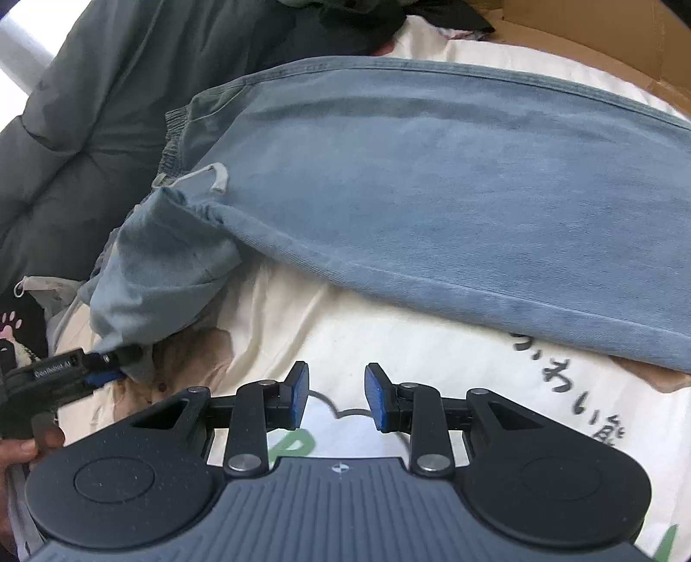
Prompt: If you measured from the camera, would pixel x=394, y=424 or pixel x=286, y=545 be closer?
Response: pixel x=286, y=545

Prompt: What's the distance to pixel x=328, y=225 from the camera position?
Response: 27.1 cm

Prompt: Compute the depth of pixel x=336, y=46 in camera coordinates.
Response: 32.8 cm

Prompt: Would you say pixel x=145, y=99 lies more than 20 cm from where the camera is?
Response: yes

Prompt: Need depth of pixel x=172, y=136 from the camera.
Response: 46.6 cm

